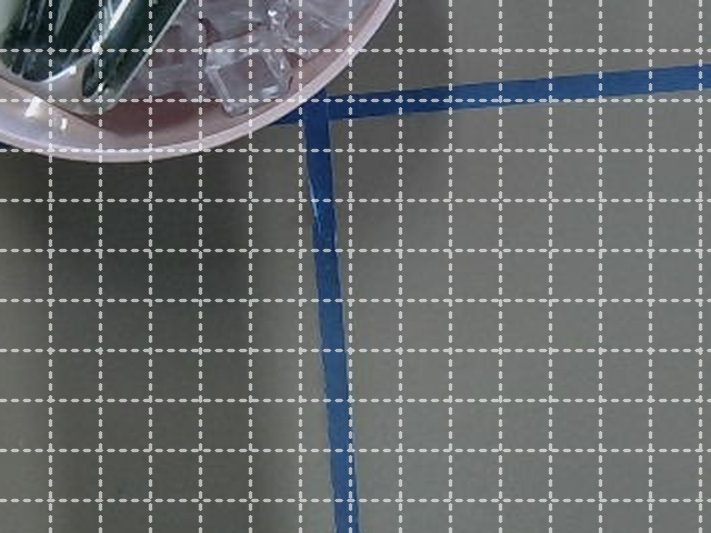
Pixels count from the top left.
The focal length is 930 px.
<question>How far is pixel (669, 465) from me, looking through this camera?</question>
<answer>389 millimeters</answer>
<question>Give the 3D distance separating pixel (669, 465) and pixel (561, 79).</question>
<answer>166 millimeters</answer>
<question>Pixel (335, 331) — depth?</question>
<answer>390 millimeters</answer>
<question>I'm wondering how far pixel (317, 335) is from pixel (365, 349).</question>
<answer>21 millimeters</answer>
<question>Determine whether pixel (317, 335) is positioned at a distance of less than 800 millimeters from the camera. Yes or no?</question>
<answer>yes</answer>
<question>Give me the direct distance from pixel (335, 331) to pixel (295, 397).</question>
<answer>32 millimeters</answer>
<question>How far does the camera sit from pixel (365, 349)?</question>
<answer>390 millimeters</answer>
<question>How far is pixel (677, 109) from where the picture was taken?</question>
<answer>375 millimeters</answer>
